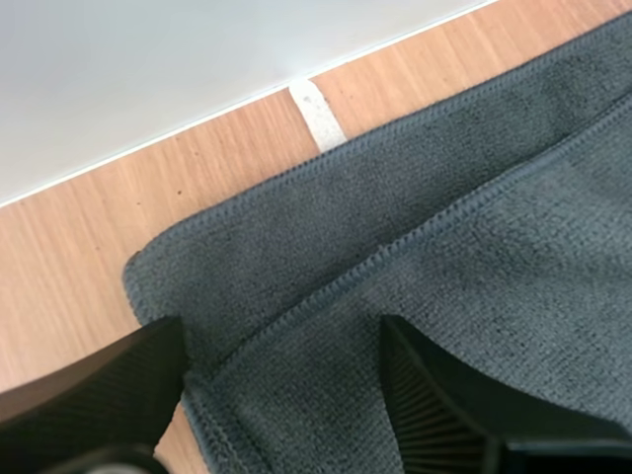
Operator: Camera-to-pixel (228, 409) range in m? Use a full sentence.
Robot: Pixel (228, 409) sits 0.119 m from the camera.
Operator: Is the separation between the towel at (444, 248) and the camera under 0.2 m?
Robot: yes
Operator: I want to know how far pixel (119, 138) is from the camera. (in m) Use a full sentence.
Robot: Pixel (119, 138) appears at a camera distance of 0.126 m.
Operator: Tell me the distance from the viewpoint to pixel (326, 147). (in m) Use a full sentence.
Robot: From where the picture was taken, pixel (326, 147) is about 0.136 m away.
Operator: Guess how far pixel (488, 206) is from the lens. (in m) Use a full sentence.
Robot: Pixel (488, 206) has a depth from the camera of 0.131 m.
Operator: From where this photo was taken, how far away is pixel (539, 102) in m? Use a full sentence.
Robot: From where the picture was taken, pixel (539, 102) is about 0.141 m away.
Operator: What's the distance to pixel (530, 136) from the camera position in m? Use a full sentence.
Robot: Pixel (530, 136) lies at roughly 0.138 m from the camera.
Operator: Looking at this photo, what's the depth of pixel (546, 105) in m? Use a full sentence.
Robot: Pixel (546, 105) has a depth from the camera of 0.140 m.
